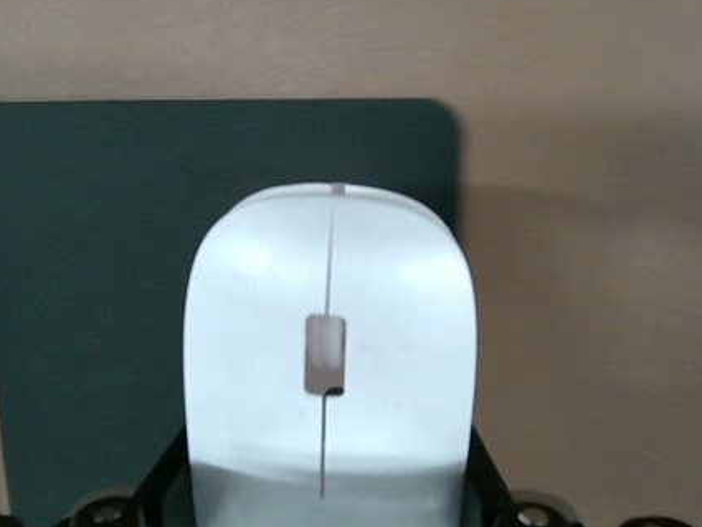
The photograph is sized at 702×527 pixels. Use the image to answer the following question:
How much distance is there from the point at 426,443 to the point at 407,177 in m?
0.083

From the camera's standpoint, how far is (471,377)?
12.3 cm

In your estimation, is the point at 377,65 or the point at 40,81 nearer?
the point at 377,65

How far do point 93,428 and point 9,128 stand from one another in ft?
0.343

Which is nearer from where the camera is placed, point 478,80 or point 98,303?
point 478,80

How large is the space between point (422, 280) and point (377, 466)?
3.9cm

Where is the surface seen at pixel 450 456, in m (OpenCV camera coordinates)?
(0.020, 0.038, 0.128)

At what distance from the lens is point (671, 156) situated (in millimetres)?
169

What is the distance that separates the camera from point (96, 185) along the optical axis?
204 millimetres

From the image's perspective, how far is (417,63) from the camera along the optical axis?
0.177 metres

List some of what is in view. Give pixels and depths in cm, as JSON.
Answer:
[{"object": "white mouse", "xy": [329, 394], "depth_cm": 12.5}]

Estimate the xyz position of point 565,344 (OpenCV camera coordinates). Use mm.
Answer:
(63, 24, 187)

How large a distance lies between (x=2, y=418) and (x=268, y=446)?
0.496ft

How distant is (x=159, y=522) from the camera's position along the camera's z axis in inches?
4.98

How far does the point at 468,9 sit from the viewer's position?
0.560 feet

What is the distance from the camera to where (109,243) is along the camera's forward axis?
0.208m

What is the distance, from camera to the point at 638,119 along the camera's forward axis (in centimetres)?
16.9
